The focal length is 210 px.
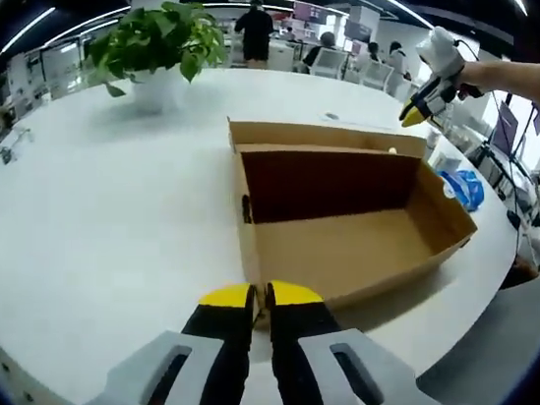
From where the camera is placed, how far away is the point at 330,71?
234.0cm

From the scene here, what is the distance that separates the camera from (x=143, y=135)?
0.373 m

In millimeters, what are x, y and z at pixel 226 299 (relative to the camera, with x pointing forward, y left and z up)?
(89, 20, -46)

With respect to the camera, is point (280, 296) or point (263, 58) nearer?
point (280, 296)

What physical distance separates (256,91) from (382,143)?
17.52 inches

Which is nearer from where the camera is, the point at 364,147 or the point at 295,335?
the point at 295,335

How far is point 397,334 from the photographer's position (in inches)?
6.62

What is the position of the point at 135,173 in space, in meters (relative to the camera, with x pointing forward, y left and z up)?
(0.290, 0.223, 0.045)

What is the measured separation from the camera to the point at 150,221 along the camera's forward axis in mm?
235

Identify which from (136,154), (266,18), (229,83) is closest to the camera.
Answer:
(136,154)

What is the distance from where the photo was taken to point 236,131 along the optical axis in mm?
339

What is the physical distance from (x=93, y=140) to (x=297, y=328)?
1.798ft

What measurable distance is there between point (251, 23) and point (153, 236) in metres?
2.827

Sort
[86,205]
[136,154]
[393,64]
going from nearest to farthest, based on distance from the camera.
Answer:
[86,205], [136,154], [393,64]

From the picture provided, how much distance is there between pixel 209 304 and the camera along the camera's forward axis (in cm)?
8.4

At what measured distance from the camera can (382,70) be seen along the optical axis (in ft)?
7.663

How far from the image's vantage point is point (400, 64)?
250.1 cm

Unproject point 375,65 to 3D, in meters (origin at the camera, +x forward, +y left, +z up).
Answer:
(2.294, -1.597, 1.996)

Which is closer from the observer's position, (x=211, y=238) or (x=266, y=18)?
(x=211, y=238)

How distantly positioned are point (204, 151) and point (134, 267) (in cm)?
23.2

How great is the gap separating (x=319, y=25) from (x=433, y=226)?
375.4 cm

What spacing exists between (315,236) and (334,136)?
23.0 centimetres

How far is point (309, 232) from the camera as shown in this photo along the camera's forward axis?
0.256m
